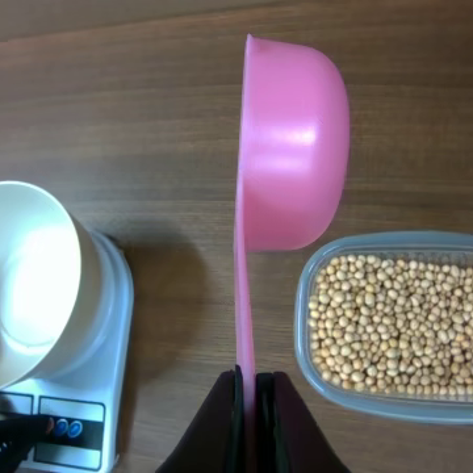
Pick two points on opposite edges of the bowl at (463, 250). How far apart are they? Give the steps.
Physical size ≈ 12.1 cm
Opposite edges: (426, 231), (426, 422)
Size in the image = 422 − 231 = 191 px
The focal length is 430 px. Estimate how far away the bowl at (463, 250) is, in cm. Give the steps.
Depth = focal length × physical size / size in the image = 430 × 12.1 / 191 = 27.2 cm
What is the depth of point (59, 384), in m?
0.37
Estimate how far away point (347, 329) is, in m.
0.29
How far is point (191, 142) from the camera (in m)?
0.44
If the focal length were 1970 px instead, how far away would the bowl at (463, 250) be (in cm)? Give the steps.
Depth = focal length × physical size / size in the image = 1970 × 12.1 / 191 = 124.8 cm
